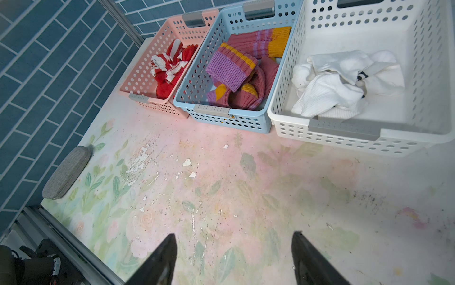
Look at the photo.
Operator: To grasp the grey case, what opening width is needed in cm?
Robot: 6cm.
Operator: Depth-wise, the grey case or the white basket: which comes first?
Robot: The white basket.
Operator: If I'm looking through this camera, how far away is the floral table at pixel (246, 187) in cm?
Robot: 31cm.
